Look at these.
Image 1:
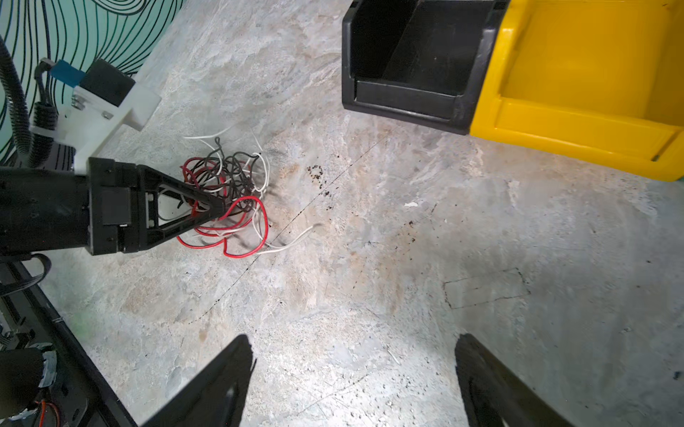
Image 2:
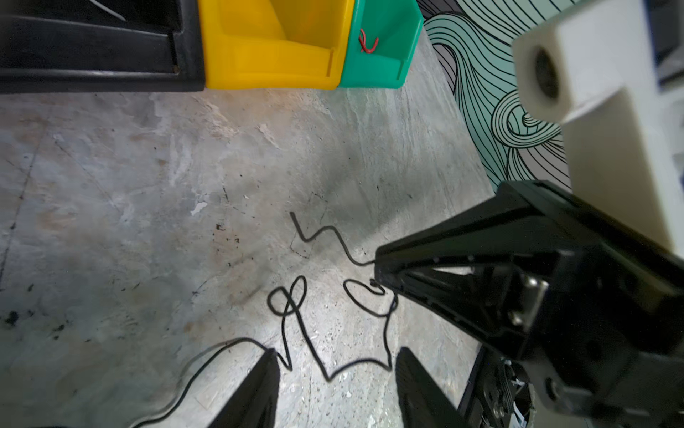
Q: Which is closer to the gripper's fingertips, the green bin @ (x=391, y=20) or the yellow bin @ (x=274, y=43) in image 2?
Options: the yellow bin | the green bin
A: the yellow bin
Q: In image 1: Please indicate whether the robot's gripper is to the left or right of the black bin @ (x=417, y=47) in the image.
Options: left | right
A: left
